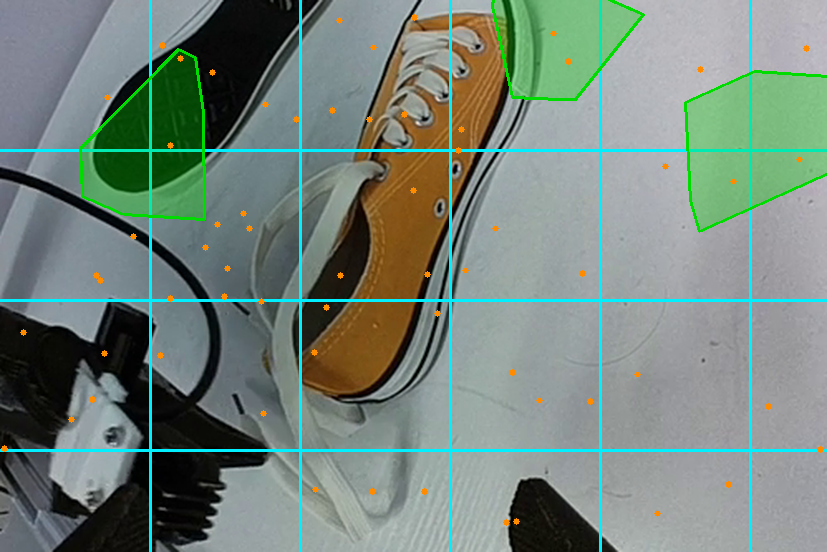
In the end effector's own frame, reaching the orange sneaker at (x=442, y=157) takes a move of 5cm to the right, 0cm up and 18cm forward.
